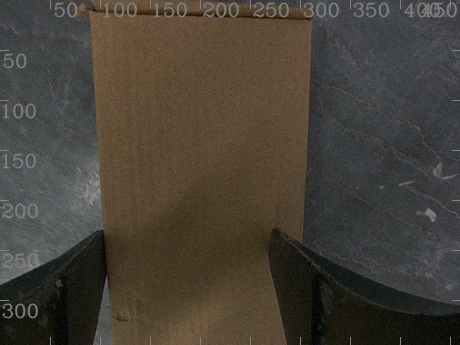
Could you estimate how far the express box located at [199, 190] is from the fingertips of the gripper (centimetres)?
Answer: I estimate 2.5 centimeters.
